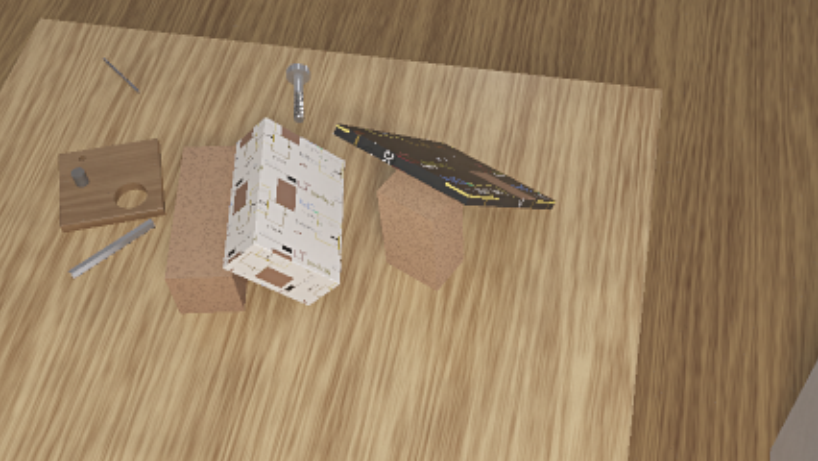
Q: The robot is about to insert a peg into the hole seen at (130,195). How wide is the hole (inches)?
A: 1.0
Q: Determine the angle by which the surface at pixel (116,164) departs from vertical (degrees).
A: 90
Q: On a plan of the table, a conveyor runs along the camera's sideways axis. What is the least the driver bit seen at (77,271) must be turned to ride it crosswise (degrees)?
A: 54
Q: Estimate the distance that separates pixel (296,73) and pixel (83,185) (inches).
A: 7.5
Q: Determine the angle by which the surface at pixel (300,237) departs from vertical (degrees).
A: 46
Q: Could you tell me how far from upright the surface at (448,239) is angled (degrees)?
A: 0
